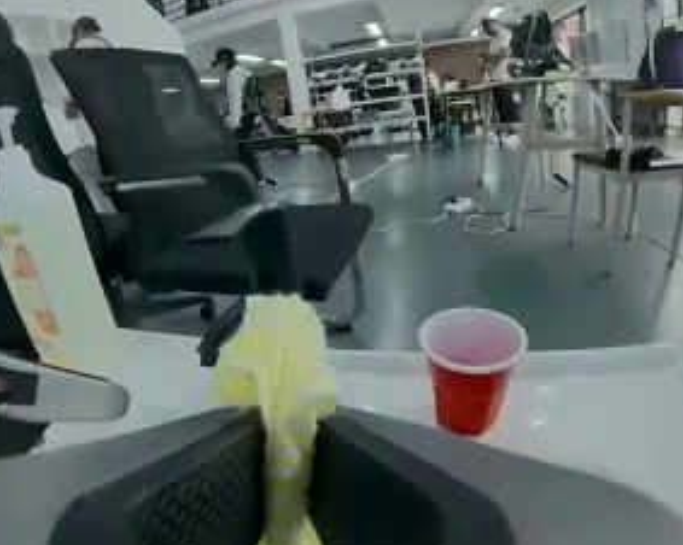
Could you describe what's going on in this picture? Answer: A gripper is holding a crumpled yellow cloth-like item over a white surface in a large, bright indoor room. A cup and a bottle are nearby, with a black office chair just beyond. Farther back there are people, tables, shelving and white cables on the floor.
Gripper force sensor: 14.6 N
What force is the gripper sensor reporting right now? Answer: 14.6 N
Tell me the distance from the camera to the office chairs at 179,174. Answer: 55.4 cm.
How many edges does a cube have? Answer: A cube has twelve edges.
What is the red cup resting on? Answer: The red cup is on the white surface in front of the gripper.
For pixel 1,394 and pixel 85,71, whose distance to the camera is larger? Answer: Pixel 85,71.
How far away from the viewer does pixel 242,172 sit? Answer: 53.2 cm.
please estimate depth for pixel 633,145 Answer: 111.9 cm.
